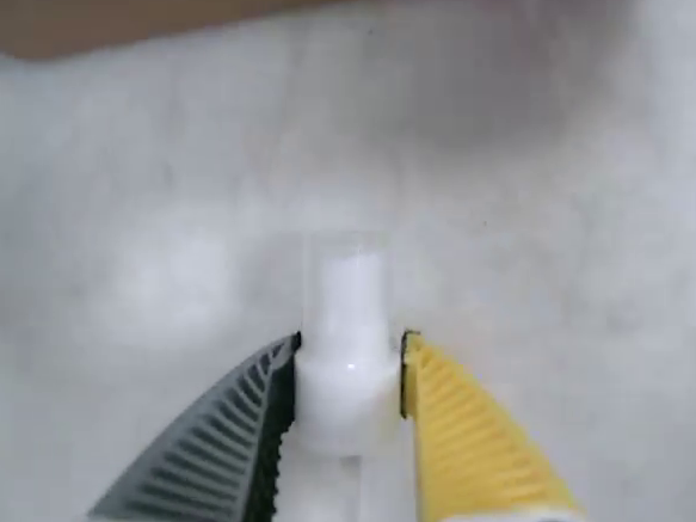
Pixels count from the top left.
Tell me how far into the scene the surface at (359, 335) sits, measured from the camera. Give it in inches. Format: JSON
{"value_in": 4.6}
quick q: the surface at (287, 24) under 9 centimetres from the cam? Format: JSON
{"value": false}
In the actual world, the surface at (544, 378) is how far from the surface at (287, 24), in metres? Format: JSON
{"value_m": 0.115}
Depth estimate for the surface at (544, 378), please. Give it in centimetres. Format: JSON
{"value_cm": 14.2}
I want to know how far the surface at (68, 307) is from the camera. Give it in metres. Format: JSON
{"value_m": 0.152}
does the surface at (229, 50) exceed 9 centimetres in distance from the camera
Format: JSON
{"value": true}
